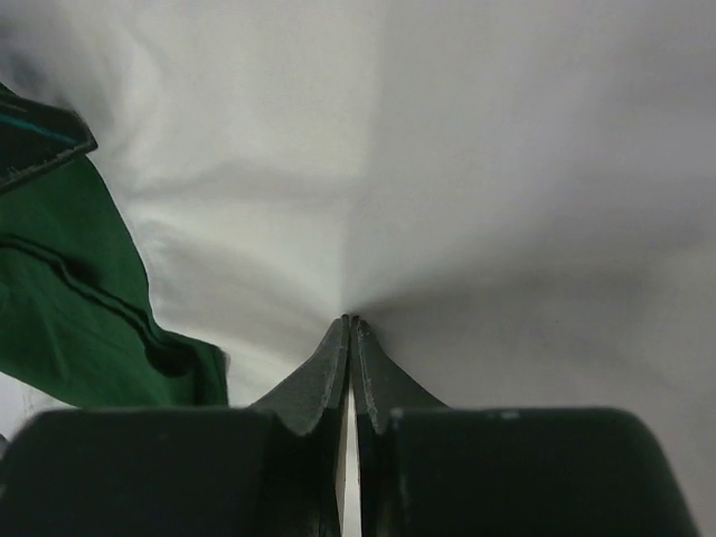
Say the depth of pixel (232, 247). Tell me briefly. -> Roughly 16.8cm from the viewpoint.
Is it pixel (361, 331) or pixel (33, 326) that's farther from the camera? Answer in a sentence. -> I think pixel (33, 326).
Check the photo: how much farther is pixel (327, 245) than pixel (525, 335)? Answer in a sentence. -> That's about 2.1cm.
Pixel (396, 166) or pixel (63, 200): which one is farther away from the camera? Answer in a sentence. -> It's pixel (63, 200).
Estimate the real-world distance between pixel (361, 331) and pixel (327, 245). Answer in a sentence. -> The distance is about 3.3cm.
